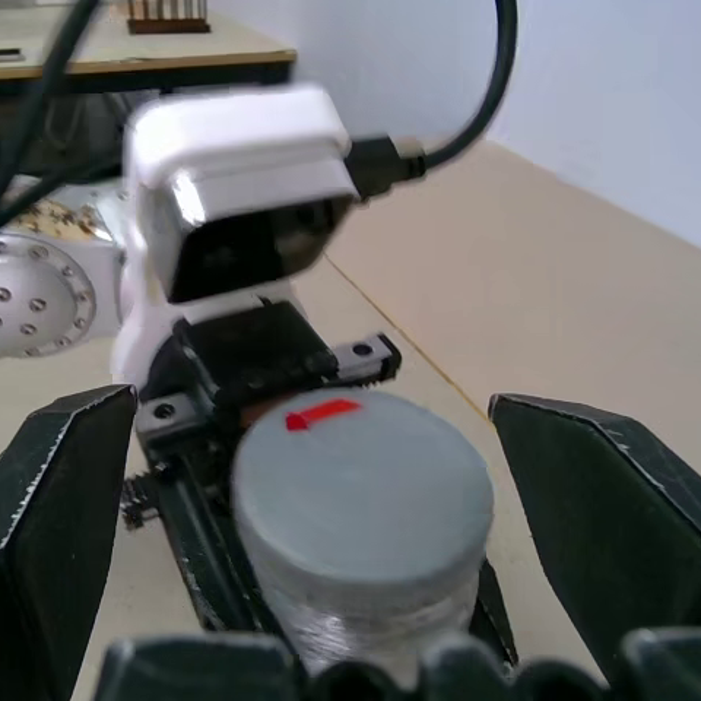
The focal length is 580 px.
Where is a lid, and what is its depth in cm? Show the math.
Pixel: (361, 482)
Opposite edges: (234, 491), (491, 494)
Span in pixels = √((491 - 234)² + (494 - 491)²) = 257 px
Physical span ≈ 4.4 cm
Depth = focal length · physical span / span in pixels = 580 · 4.4 / 257 = 9.9 cm
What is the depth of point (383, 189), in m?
0.15
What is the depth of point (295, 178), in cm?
11.2
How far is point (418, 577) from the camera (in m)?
0.09
